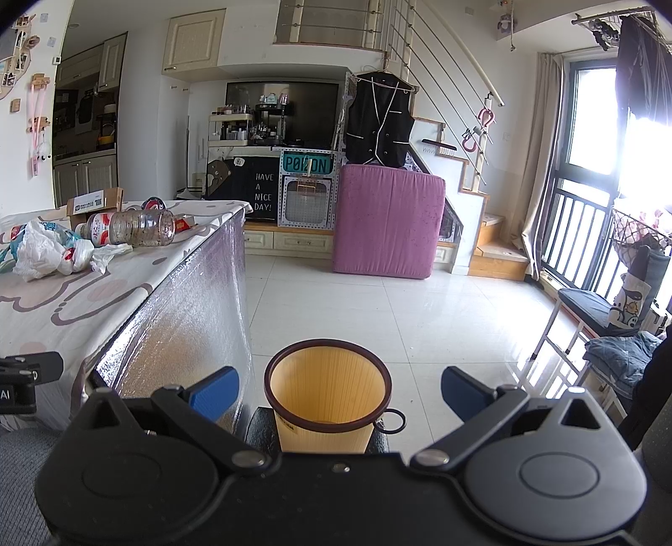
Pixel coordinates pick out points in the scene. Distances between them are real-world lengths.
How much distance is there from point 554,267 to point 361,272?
70.05 inches

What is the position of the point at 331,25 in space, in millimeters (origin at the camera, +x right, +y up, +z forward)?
(-92, 1906, 1640)

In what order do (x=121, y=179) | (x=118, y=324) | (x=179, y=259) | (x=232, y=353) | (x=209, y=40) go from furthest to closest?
1. (x=121, y=179)
2. (x=209, y=40)
3. (x=232, y=353)
4. (x=179, y=259)
5. (x=118, y=324)

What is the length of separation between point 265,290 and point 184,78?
1.909m

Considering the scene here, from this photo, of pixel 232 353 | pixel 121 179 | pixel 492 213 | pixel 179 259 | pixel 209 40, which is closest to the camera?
pixel 179 259

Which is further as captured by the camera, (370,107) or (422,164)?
(422,164)

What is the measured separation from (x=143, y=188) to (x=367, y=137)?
1.796m

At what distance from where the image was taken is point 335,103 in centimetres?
224.9

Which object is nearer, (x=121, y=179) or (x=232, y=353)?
(x=232, y=353)

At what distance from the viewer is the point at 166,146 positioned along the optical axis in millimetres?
2037

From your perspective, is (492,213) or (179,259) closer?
(179,259)

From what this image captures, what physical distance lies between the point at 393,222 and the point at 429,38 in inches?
56.54

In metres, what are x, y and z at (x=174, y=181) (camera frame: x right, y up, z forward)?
(-1.455, 0.953, 2.304)

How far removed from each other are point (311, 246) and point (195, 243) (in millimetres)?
1917

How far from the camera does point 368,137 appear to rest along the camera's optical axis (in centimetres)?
193.8

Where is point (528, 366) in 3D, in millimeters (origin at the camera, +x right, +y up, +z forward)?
(1012, -405, 1481)

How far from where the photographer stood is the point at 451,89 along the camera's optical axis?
5.979 ft

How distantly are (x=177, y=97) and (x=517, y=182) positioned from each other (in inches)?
123.63

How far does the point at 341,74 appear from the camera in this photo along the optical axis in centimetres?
194.3

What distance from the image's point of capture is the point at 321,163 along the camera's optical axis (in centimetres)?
206.9

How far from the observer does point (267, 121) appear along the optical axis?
2090mm

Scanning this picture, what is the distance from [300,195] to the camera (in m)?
2.169

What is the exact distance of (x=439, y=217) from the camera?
2.080 m
